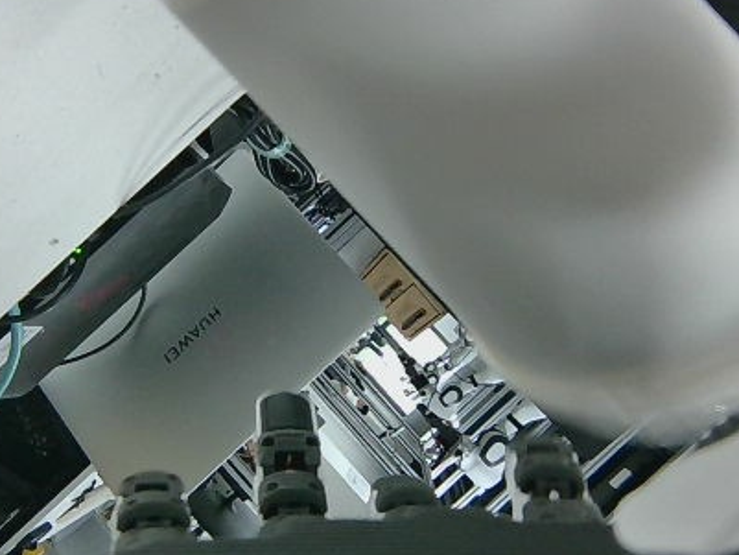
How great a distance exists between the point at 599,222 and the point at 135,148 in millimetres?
310

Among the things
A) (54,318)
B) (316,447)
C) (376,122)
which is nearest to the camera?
(316,447)

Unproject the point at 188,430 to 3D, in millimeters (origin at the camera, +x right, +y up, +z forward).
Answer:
(-170, -144, 799)

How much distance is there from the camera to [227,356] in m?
0.802

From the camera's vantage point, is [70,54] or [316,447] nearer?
[316,447]

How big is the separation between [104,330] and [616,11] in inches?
29.38

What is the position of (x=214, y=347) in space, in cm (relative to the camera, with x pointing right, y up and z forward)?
(-14.7, -6.7, 80.8)

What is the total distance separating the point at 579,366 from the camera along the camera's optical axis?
0.184 meters

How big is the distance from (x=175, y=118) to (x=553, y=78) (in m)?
0.307

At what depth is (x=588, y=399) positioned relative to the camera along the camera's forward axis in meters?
0.189

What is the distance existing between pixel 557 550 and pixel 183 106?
1.221 feet

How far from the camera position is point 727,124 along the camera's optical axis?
16.0cm

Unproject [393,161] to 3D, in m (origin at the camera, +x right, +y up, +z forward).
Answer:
(0.005, 0.025, 0.186)

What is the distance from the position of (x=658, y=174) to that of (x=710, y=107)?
0.61 inches

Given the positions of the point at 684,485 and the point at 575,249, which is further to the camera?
the point at 575,249

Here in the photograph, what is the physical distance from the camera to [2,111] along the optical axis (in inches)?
12.10

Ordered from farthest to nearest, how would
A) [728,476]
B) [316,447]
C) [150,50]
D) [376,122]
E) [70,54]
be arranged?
[150,50] → [70,54] → [376,122] → [316,447] → [728,476]

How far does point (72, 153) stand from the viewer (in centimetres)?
37.8

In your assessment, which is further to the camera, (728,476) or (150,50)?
(150,50)

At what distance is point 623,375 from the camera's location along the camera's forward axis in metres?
0.179

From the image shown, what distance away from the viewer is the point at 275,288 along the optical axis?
800mm

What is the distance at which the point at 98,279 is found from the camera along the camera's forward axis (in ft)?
2.108

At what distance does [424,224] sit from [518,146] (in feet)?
0.102
